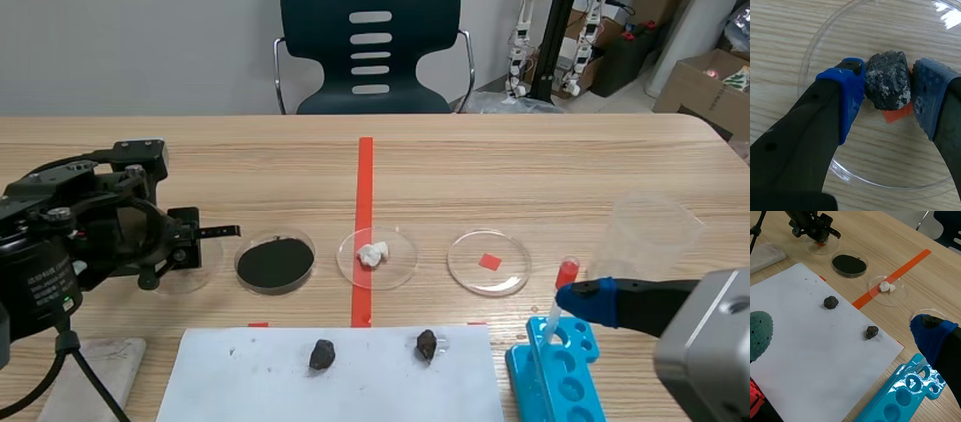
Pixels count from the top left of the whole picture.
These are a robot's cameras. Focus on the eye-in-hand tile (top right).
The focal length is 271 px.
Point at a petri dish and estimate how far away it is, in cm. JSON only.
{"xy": [842, 34], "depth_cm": 13.2}
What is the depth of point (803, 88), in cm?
13.5
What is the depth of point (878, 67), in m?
0.132
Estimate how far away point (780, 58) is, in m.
0.135
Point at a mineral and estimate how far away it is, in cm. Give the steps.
Pixel: (887, 80)
Endpoints: (886, 51), (889, 110)
Size in the image = sqrt((889 - 886)^2 + (110 - 51)^2) = 59 px
True size: about 3.0 cm
Distance from the camera = focal length * true size / size in the image = 271 * 3.0 / 59 = 13.8 cm
